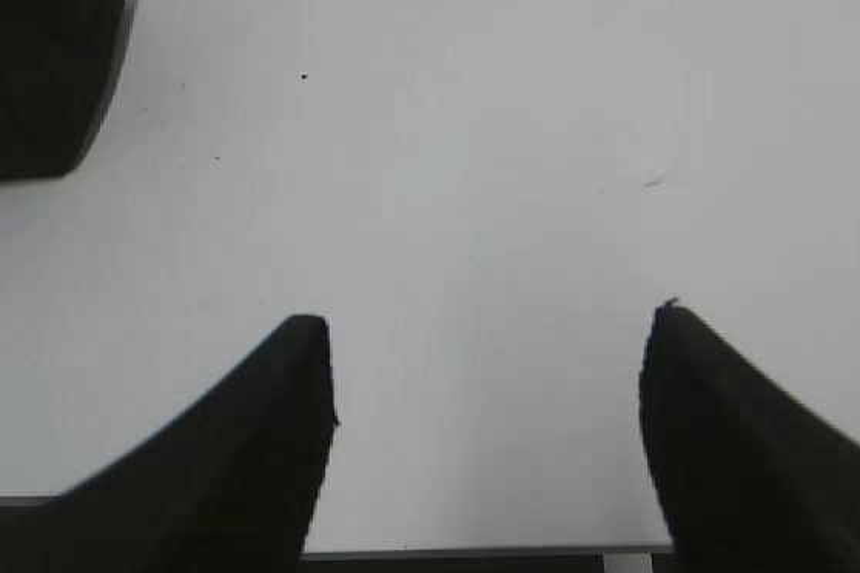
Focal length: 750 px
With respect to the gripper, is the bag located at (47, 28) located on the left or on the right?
Going by the photo, left.

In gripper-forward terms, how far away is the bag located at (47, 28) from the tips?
Still 30.9 cm.

